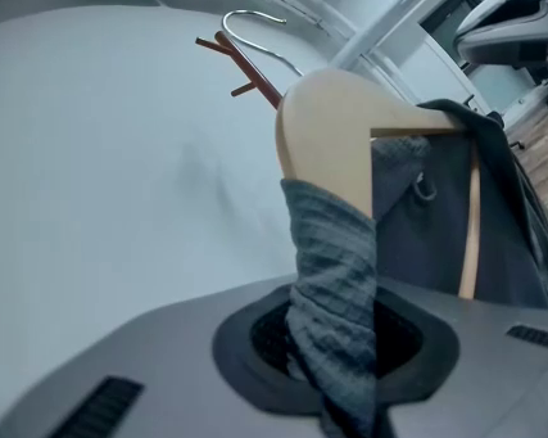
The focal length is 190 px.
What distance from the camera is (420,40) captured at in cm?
96.0

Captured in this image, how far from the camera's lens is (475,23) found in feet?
0.150

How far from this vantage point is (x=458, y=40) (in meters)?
0.062

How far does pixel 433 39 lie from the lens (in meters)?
0.884

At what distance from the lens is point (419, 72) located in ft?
3.726

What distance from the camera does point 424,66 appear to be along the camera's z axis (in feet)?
3.531
